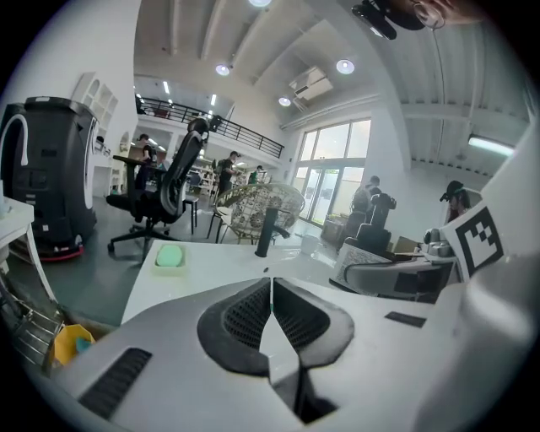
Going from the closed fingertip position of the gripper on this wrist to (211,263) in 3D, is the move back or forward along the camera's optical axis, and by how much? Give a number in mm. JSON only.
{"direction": "forward", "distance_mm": 202}

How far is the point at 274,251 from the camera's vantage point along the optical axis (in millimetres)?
517

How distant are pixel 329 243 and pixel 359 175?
2.40 m

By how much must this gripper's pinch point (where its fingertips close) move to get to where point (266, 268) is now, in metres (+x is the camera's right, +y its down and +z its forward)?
(-0.021, 0.112, 0.268)

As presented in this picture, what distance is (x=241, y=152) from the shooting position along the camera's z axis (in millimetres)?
5206

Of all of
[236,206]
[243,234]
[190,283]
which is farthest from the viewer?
[243,234]

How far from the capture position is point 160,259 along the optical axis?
9.28 inches

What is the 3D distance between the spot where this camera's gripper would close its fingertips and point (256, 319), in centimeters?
4.3

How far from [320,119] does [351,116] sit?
134.2cm

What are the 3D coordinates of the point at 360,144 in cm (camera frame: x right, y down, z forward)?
(300.8, -237.1, 340.5)

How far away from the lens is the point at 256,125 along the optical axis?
16.698ft

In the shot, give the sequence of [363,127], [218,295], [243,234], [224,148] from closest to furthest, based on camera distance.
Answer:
[218,295] < [243,234] < [363,127] < [224,148]

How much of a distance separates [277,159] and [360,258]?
6.66 m

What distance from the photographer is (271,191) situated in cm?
55.0

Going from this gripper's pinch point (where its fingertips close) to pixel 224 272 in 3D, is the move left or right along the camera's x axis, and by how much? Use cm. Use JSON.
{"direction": "left", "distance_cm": 12.4}

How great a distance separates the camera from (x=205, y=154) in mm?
4807

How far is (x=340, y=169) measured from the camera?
4.02m

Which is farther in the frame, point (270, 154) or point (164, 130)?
point (270, 154)

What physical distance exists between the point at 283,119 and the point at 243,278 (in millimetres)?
7031

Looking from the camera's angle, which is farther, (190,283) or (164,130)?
(164,130)

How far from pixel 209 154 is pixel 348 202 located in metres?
5.69

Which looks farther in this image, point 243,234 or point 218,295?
point 243,234

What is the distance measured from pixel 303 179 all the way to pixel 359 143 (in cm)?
257.6

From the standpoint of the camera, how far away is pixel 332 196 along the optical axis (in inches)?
165.84

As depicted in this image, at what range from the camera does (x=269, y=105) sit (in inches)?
185.77

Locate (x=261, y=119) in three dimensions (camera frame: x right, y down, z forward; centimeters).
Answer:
(-38.5, -441.2, 501.5)

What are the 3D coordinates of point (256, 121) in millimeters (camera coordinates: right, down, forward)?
(-610, -4293, 4985)
